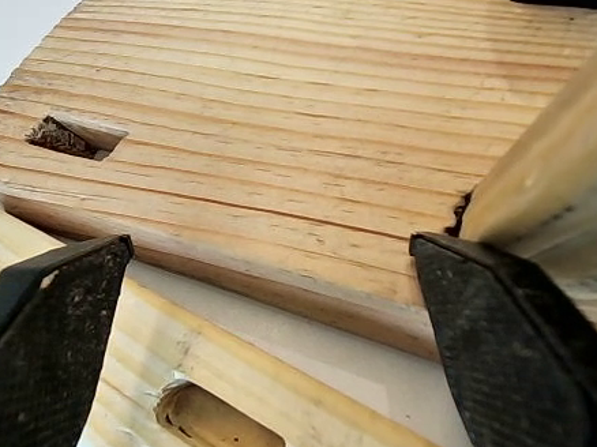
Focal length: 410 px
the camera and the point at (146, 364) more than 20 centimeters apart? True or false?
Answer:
false
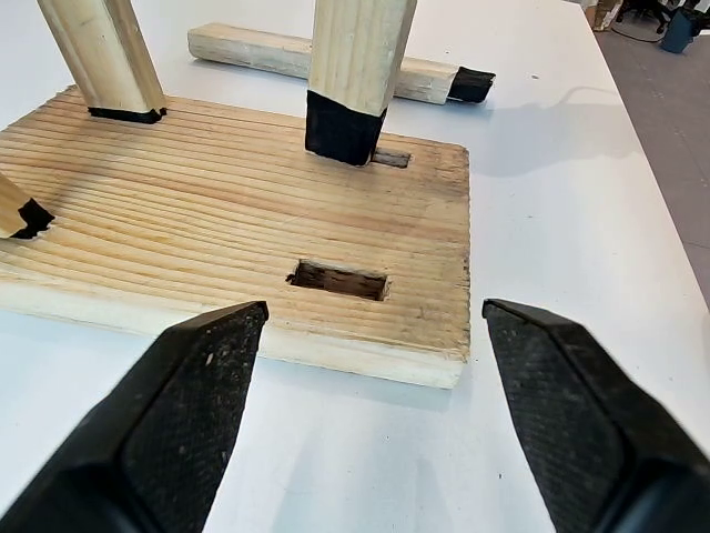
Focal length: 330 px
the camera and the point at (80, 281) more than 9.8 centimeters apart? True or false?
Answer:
true
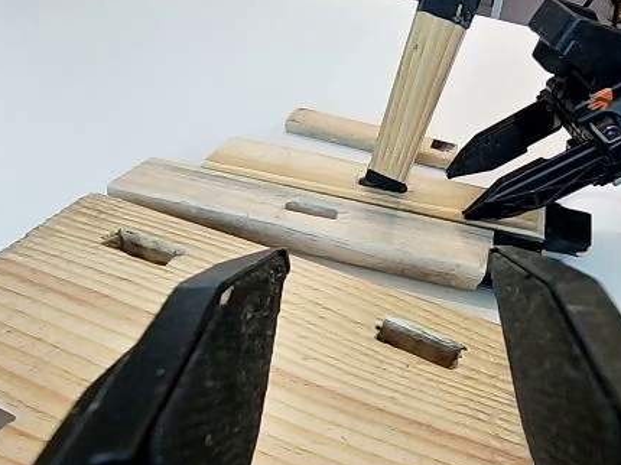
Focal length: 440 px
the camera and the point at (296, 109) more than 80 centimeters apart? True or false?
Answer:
false
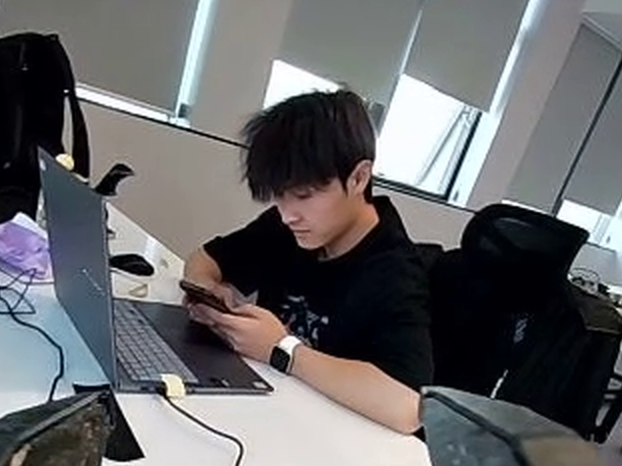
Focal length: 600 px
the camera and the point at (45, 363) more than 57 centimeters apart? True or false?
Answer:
true
